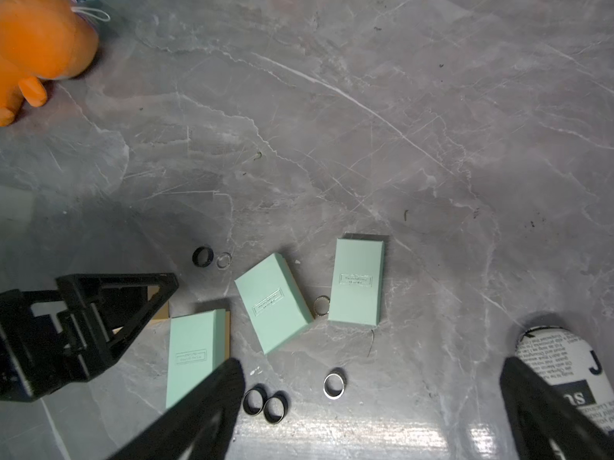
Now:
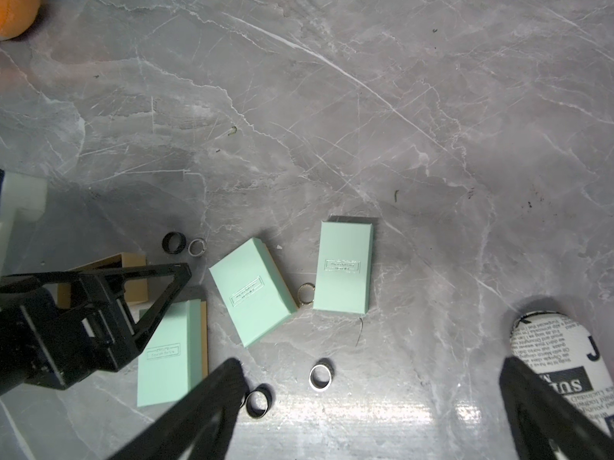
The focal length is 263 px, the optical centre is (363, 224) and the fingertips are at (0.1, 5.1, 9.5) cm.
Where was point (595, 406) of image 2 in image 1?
[599, 419]
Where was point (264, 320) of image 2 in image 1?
[282, 329]
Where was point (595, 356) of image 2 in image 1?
[597, 370]
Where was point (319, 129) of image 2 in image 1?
[336, 154]
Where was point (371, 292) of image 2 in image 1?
[382, 305]
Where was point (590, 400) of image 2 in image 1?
[593, 413]
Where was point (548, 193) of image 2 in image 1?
[549, 213]
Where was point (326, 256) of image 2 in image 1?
[340, 270]
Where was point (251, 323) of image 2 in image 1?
[270, 332]
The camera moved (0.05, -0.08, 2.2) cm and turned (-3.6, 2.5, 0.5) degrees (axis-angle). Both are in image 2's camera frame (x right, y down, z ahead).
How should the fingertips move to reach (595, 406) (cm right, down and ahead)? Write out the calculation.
In image 1: (599, 419)
Lens distortion: small
Without the rotation = (599, 419) rotated by (3.6, -2.5, -0.5) degrees = (571, 386)
Parallax in x = 571 - 595 = -24 px
Pixels from centre = 571 - 363 = 208 px
Depth = (focal length * move right - pixels from centre * move ahead) / parallax = (263 * 0.05 - 208 * 2.2) / (-24) = (13.15 - 457.6) / (-24) = -444.45 / (-24) = 18.5 cm
Right of the camera ≈ 16.3 cm
Down from the camera ≈ 12.0 cm
From the fingertips = (right, down, depth) - fingertips = (16.3, 12.0, 18.5) - (0.1, 5.1, 9.5) = (16.2, 6.9, 9.0) cm
If I closed now, would that point be between the fingertips? no
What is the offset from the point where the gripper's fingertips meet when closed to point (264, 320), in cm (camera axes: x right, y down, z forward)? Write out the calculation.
In image 1: (282, 329)
Lens distortion: small
Without the rotation = (282, 329) rotated by (3.6, -2.5, -0.5) degrees = (272, 312)
Parallax in x = 272 - 264 = 8 px, too small to triangulate
Depth by eye ≈ 23.8 cm
Right of the camera ≈ -9.1 cm
Down from the camera ≈ 8.1 cm
From the fingertips = (right, down, depth) - fingertips = (-9.1, 8.1, 23.8) - (0.1, 5.1, 9.5) = (-9.2, 3.0, 14.3) cm
If I closed now, would that point be between the fingertips? no
